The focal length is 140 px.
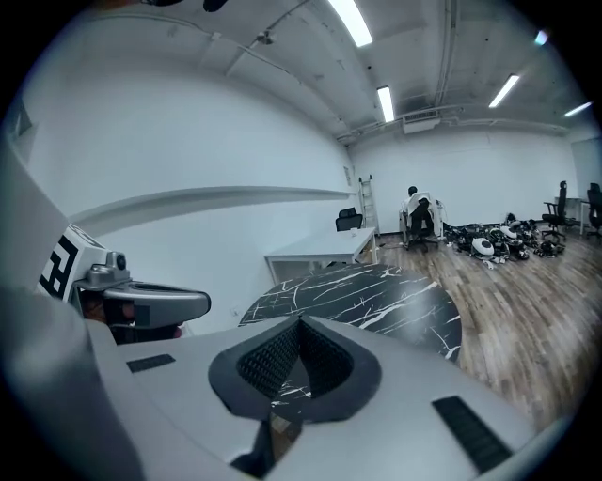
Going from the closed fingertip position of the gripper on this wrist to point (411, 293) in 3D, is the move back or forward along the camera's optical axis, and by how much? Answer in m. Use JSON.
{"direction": "forward", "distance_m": 0.317}

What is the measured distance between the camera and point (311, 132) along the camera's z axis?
234.0 cm

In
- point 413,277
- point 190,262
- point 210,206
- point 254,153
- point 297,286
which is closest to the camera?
point 413,277

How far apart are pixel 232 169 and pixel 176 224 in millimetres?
708

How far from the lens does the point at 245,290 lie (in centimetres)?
133.8

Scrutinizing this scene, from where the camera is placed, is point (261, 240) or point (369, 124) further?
point (369, 124)

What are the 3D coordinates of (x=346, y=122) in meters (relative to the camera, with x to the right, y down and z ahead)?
(1.151, -3.112, 2.909)

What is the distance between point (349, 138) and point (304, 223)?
3262mm

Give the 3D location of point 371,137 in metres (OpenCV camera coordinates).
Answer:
(2.100, -3.213, 3.465)

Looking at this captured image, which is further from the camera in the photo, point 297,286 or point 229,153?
point 229,153

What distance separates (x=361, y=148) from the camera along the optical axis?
3.737m

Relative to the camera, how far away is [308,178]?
2.153m

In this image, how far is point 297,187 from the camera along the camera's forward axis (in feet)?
6.075

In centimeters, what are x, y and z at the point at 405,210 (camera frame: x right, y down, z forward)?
(218.2, -68.0, 255.1)

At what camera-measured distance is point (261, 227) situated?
1513mm

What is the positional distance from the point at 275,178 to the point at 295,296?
56.36 inches

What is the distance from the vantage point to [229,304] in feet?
3.874

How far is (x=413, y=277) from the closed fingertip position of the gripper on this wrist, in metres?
0.640

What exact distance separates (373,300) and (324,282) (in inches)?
11.17

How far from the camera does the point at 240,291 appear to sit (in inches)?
50.57

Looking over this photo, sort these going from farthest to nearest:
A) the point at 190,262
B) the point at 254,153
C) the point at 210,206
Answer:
the point at 254,153 > the point at 210,206 > the point at 190,262

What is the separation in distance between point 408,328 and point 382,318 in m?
0.085

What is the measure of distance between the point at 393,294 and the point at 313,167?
7.806ft

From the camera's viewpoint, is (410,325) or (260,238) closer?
(410,325)

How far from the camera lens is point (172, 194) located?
31.95 inches

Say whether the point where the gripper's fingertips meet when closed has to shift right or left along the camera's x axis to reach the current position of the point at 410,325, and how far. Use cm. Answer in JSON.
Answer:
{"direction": "right", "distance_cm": 30.6}

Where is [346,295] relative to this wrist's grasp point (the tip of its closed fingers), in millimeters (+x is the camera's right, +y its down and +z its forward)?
(187, 158, 433)
